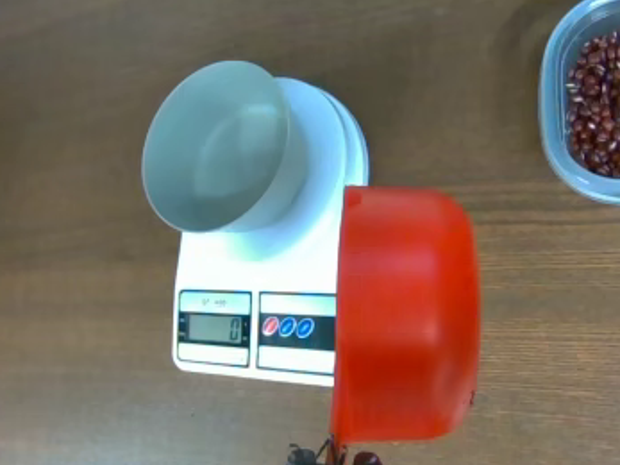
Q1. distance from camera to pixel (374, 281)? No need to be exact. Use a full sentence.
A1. In camera coordinates, pixel (374, 281) has a depth of 0.09 meters.

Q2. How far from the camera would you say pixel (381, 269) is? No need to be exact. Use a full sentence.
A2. Pixel (381, 269) lies at roughly 0.09 meters from the camera.

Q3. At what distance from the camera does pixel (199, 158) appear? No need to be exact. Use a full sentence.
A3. The picture puts pixel (199, 158) at a depth of 0.45 meters.

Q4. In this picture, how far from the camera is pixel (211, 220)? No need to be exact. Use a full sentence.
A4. Along the camera's viewing axis, pixel (211, 220) is 0.41 meters out.

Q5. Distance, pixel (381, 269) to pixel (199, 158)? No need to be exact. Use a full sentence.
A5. A string stretched from pixel (381, 269) to pixel (199, 158) would measure 0.37 meters.

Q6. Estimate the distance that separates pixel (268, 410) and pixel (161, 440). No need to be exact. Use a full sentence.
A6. The distance of pixel (268, 410) from pixel (161, 440) is about 0.10 meters.

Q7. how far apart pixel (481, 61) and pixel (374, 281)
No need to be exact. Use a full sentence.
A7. The estimated distance from pixel (374, 281) to pixel (481, 61) is 0.36 meters.

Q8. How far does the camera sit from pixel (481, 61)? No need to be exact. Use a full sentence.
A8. The range from the camera to pixel (481, 61) is 0.41 meters.

